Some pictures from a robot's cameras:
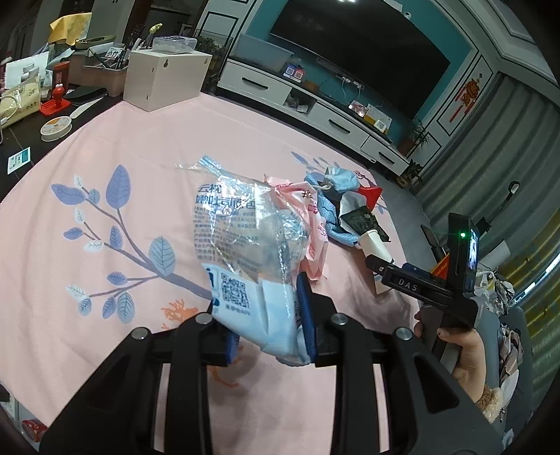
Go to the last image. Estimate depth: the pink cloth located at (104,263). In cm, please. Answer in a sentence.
The camera's distance to the pink cloth located at (104,263) comes out to 15.0 cm.
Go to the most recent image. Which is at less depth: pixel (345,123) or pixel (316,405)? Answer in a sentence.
Of pixel (345,123) and pixel (316,405), the camera is closer to pixel (316,405).
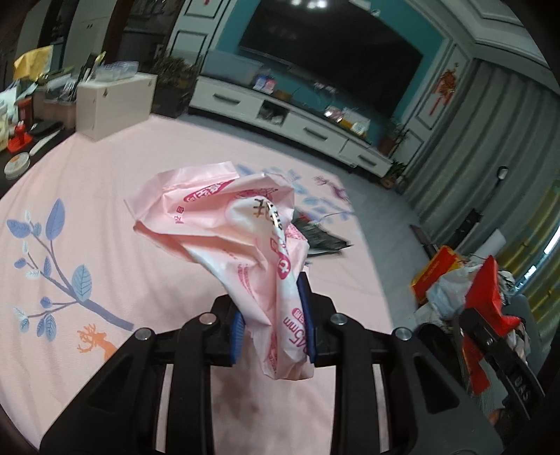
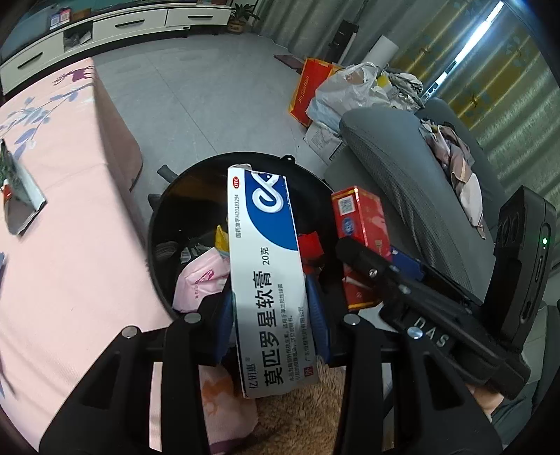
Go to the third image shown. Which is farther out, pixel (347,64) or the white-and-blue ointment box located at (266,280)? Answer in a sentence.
From the camera's viewpoint, the farther of pixel (347,64) and the white-and-blue ointment box located at (266,280) is pixel (347,64).
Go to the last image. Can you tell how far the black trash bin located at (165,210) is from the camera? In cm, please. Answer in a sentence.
From where the picture was taken, the black trash bin located at (165,210) is about 17.4 cm away.
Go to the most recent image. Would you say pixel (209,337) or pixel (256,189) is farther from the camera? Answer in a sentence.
Ranking pixel (209,337) and pixel (256,189) by depth, the farther comes out as pixel (256,189).
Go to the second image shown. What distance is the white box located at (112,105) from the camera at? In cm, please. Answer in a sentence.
The camera sees the white box located at (112,105) at a depth of 29.1 cm.
